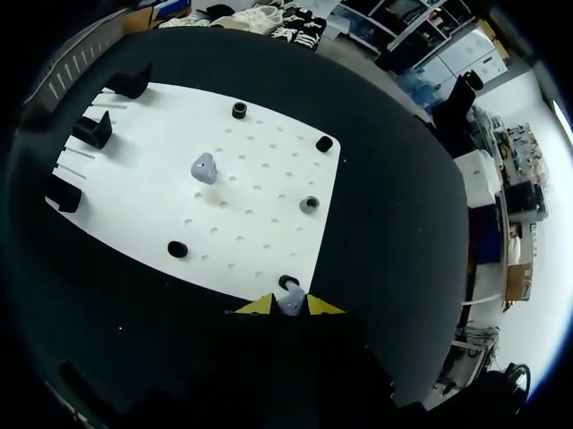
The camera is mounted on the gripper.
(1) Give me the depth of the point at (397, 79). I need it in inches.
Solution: 66.8 inches
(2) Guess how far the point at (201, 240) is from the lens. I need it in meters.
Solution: 0.120 meters
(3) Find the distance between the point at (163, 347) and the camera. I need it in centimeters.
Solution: 10.2 centimeters
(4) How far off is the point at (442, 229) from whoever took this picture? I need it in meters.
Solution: 0.231 meters
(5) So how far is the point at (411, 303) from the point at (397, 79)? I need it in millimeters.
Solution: 2898 millimeters
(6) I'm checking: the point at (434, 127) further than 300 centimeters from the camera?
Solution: no
